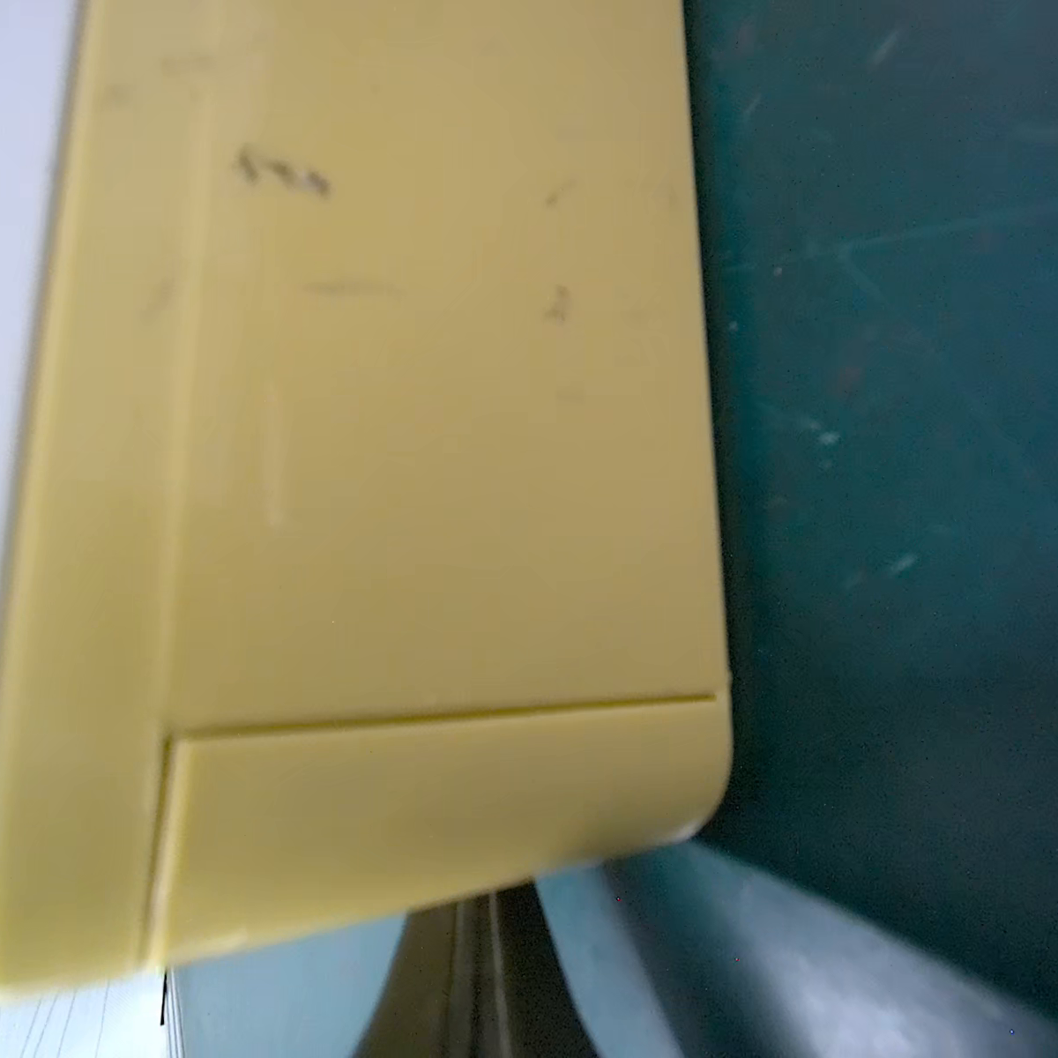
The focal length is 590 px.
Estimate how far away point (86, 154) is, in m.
0.05
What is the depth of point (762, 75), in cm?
8.1
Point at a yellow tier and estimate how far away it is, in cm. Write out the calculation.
Location: (420, 412)
Edges: (15, 502), (715, 502)
Size in the image = 715 − 15 = 700 px
Real size ≈ 7.0 cm
Depth = focal length × real size ÷ size in the image = 590 × 7.0 ÷ 700 = 5.9 cm
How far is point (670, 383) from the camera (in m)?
0.07
